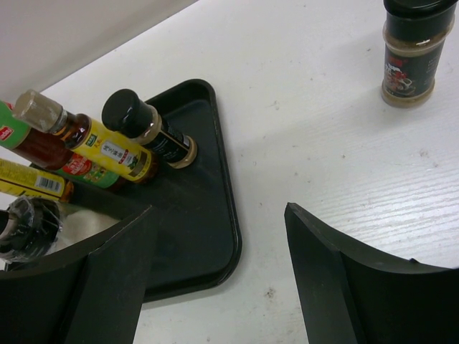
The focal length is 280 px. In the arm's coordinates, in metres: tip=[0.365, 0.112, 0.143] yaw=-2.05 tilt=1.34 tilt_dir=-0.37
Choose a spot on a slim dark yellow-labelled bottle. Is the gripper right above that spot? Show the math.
Slim dark yellow-labelled bottle: pixel (84, 136)
Spot straight below the gripper: (287, 248)
Gap right in the picture ≈ -0.152 m
Gap up in the picture ≈ 0.100 m
Picture right, in the arm's axes = (cos(yaw), sin(yaw)) = (cos(-2.05), sin(-2.05)) = (-0.461, -0.887)
Picture up, in the arm's axes = (-sin(yaw), cos(yaw)) = (0.887, -0.461)
Move = gap right · picture right + gap up · picture up = -0.152 · (-0.461, -0.887) + 0.100 · (0.887, -0.461) = (0.159, 0.089) m
New position = tip + move = (0.365, 0.112) + (0.159, 0.089) = (0.524, 0.201) m
Distance to move = √(0.159² + 0.089²) = 0.182 m
Lined up (within 0.02 m)? 0.182 ≥ 0.02, so no
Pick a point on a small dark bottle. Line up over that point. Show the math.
Small dark bottle: pixel (126, 115)
Spot straight below the gripper: (287, 248)
Gap right in the picture ≈ -0.098 m
Gap up in the picture ≈ 0.104 m
Picture right, in the arm's axes = (cos(yaw), sin(yaw)) = (cos(-2.05), sin(-2.05)) = (-0.461, -0.887)
Picture up, in the arm's axes = (-sin(yaw), cos(yaw)) = (0.887, -0.461)
Move = gap right · picture right + gap up · picture up = -0.098 · (-0.461, -0.887) + 0.104 · (0.887, -0.461) = (0.137, 0.039) m
New position = tip + move = (0.365, 0.112) + (0.137, 0.039) = (0.502, 0.151) m
Distance to move = √(0.137² + 0.039²) = 0.142 m
Lined up before the move (within 0.02 m)? 0.142 ≥ 0.02, so no
